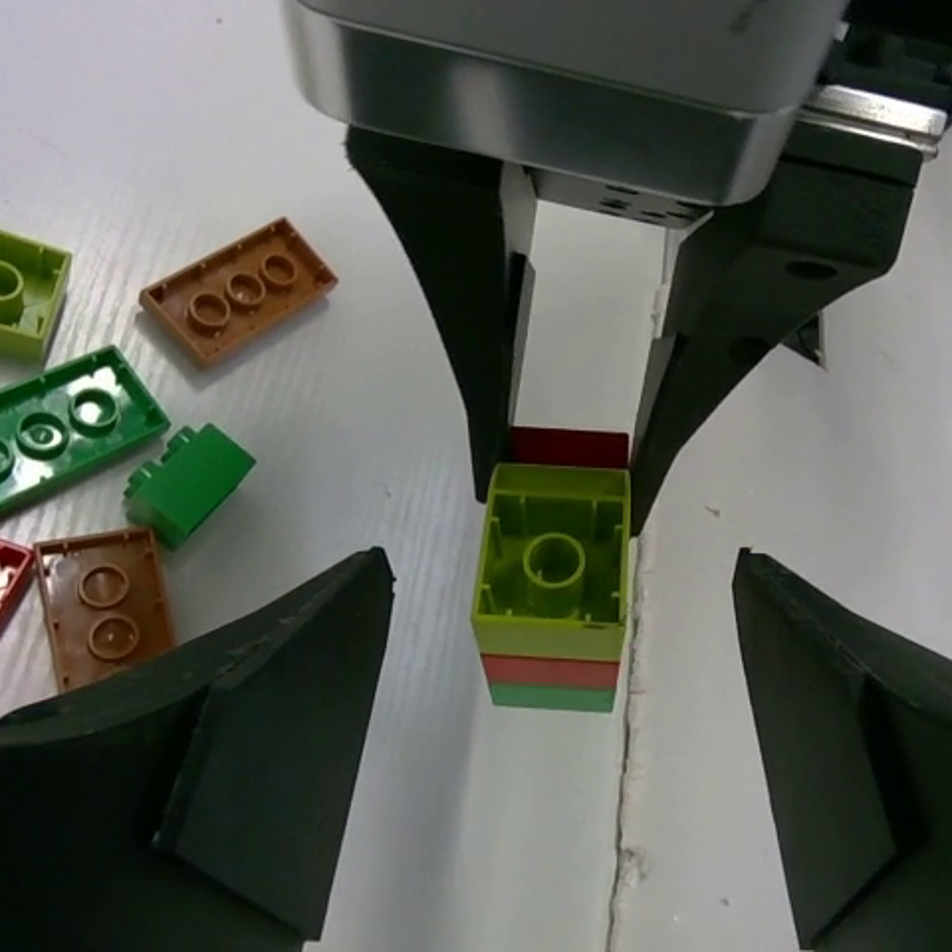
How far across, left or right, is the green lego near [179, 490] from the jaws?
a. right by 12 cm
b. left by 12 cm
b. left by 12 cm
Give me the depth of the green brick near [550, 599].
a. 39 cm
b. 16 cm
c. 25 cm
b. 16 cm
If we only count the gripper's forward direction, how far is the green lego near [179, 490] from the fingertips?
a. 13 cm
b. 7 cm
b. 7 cm
